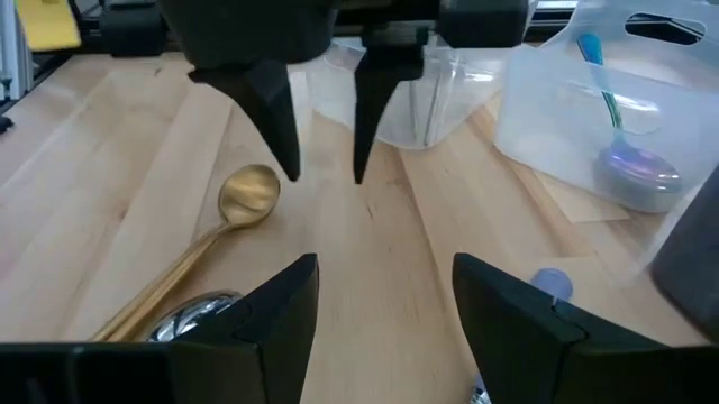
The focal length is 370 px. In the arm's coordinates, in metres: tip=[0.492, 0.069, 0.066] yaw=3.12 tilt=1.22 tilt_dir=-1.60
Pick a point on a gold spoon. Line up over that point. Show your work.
Gold spoon: at (248, 200)
Spot straight below the gripper: (379, 377)
Error right in the picture ~ -0.074 m
Error up in the picture ~ 0.092 m
Picture right, in the arm's axes = (cos(yaw), sin(yaw)) = (cos(3.12), sin(3.12)) = (-1.000, 0.022)
Picture up, in the arm's axes = (-sin(yaw), cos(yaw)) = (-0.022, -1.000)
Move = error right * picture right + error up * picture up = -0.074 * (-1.000, 0.022) + 0.092 * (-0.022, -1.000) = (0.072, -0.094) m
New position = tip + move = (0.492, 0.069) + (0.072, -0.094) = (0.564, -0.025) m
Length of the move = sqrt(0.072**2 + (-0.094)**2) = 0.118 m
Lined up already (within 0.02 m)? 0.118 >= 0.02, so no
